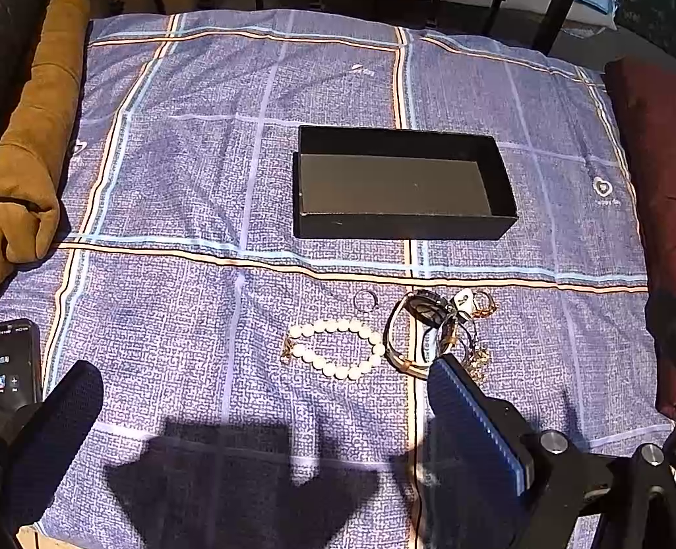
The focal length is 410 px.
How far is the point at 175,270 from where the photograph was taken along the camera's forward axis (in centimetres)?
31.6

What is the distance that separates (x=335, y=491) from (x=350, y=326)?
12.9 cm

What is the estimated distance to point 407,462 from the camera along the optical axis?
278mm

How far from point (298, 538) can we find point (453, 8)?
131.0cm

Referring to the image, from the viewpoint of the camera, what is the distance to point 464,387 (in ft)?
0.325

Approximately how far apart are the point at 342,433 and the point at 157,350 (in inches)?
6.05

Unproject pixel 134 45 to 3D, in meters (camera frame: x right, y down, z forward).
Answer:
(-0.261, -0.306, 0.424)

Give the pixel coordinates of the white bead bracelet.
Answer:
[336, 347]

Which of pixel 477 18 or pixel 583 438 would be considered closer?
pixel 583 438

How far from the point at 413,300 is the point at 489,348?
0.261 feet

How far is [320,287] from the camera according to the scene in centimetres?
32.9

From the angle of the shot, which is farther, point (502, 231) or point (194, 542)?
point (502, 231)

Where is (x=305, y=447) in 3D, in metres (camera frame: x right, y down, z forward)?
(-0.019, 0.125, 0.273)

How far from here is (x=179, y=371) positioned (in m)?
0.284

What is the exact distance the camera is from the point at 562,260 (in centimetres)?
37.3

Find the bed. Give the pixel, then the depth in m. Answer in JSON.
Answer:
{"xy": [201, 168], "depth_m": 0.358}

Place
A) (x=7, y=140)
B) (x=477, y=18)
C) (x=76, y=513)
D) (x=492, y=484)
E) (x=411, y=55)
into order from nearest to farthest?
(x=492, y=484) < (x=76, y=513) < (x=7, y=140) < (x=411, y=55) < (x=477, y=18)

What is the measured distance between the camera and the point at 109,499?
0.762 ft

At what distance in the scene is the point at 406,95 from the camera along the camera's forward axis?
0.430m
